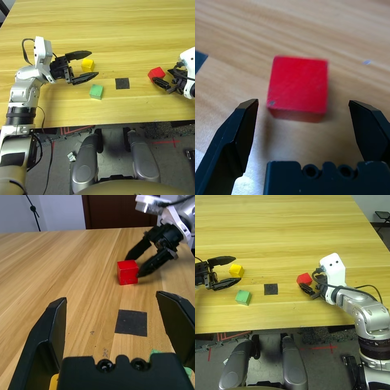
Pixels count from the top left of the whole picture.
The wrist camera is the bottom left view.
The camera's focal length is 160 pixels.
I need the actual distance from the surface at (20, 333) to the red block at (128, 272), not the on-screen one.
Just about 0.239 m.
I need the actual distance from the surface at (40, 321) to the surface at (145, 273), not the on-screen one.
Just about 0.289 m.
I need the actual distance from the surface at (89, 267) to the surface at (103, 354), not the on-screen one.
Just about 0.269 m.
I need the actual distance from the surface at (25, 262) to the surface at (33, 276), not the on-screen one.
Just about 0.116 m.
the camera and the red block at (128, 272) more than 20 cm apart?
Yes.
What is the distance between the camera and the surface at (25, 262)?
Its depth is about 0.507 m.
